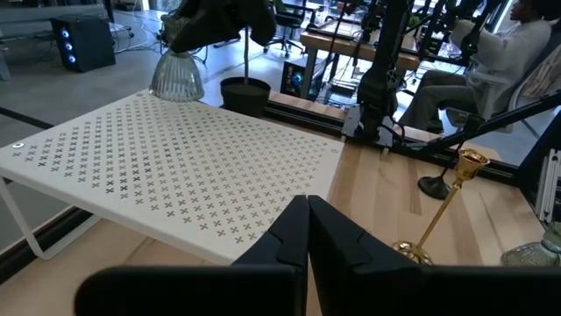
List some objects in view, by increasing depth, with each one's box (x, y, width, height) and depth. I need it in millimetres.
1. white perforated metal stand: [0, 90, 344, 174]; 285 mm
2. gold candlestick holder: [392, 148, 98, 117]; 323 mm
3. white perforated metal stand: [0, 178, 100, 82]; 361 mm
4. wooden desk: [0, 144, 543, 172]; 576 mm
5. black candlestick holder: [417, 114, 68, 86]; 599 mm
6. black plant pot: [221, 77, 50, 41]; 658 mm
7. wooden desk: [300, 23, 120, 76]; 2010 mm
8. black computer tower: [280, 57, 46, 44]; 2708 mm
9. black computer tower: [51, 16, 65, 56]; 3057 mm
10. black office chair: [263, 0, 44, 57]; 4600 mm

